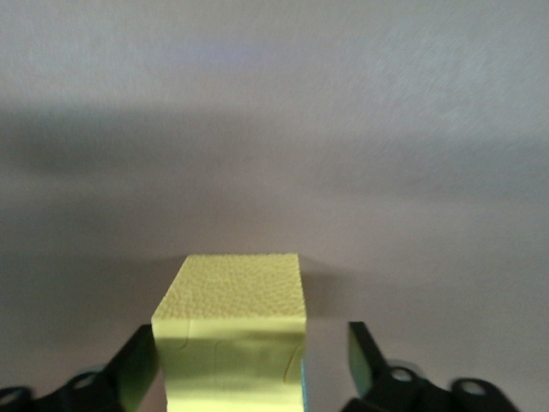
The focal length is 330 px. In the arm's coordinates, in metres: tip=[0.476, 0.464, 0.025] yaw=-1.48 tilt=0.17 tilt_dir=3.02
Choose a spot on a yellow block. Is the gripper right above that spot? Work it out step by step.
Yellow block: at (237, 330)
Spot straight below the gripper: (254, 328)
Gap right in the image ≈ -0.003 m
Gap up in the image ≈ 0.024 m
Image right, in the arm's axes = (cos(yaw), sin(yaw)) = (cos(-1.48), sin(-1.48)) = (0.091, -0.996)
Image up, in the arm's axes = (-sin(yaw), cos(yaw)) = (0.996, 0.091)
Move = gap right × image right + gap up × image up = -0.003 × (0.091, -0.996) + 0.024 × (0.996, 0.091) = (0.024, 0.005) m
Goal = tip + move = (0.476, 0.464) + (0.024, 0.005) = (0.500, 0.469) m
Length of the move = √(0.024² + 0.005²) = 0.025 m
Lined up (within 0.02 m)? 0.025 ≥ 0.02, so no
